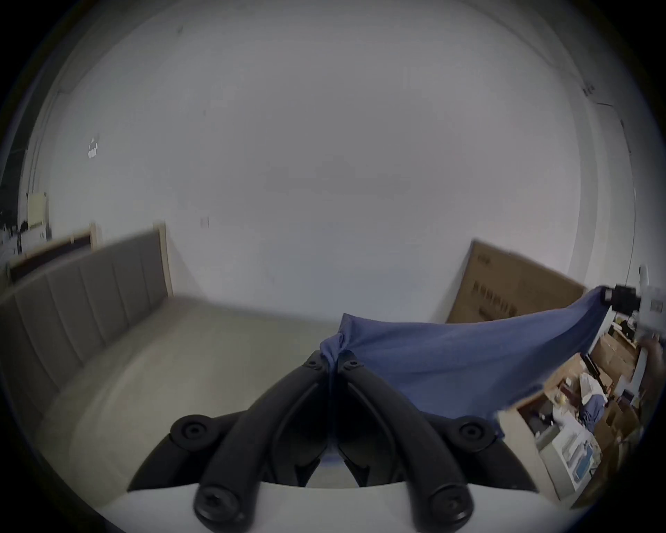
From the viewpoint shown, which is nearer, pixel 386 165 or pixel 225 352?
pixel 225 352

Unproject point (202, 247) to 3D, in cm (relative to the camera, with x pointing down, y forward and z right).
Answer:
(-9.3, 77.9, -60.7)

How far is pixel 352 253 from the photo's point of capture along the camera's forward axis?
2.649ft

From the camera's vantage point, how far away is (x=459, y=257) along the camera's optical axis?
0.823 metres

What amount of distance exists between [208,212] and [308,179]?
463mm

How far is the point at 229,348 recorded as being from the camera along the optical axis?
0.588 m

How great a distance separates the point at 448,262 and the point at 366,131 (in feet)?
2.235

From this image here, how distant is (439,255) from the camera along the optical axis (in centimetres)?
81.7

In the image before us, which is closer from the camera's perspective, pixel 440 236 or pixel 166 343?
pixel 166 343

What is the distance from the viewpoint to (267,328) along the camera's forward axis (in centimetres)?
74.2

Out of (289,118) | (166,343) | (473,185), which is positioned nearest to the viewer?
(166,343)

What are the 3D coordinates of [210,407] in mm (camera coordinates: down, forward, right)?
(360, 356, -318)

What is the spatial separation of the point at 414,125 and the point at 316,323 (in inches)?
37.39

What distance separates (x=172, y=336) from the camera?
0.549m

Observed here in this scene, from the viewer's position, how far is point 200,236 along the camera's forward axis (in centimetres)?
76.4

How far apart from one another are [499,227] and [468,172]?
1.129 ft

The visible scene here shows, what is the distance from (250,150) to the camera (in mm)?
663

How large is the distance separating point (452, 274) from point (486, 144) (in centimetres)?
68.7

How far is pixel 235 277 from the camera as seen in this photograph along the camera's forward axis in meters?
0.830

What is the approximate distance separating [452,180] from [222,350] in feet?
3.711

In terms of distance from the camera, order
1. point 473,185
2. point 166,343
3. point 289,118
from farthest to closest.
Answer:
1. point 473,185
2. point 289,118
3. point 166,343

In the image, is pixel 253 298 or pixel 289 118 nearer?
pixel 289 118

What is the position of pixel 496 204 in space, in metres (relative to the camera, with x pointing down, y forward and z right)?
(-0.316, 0.736, 0.819)
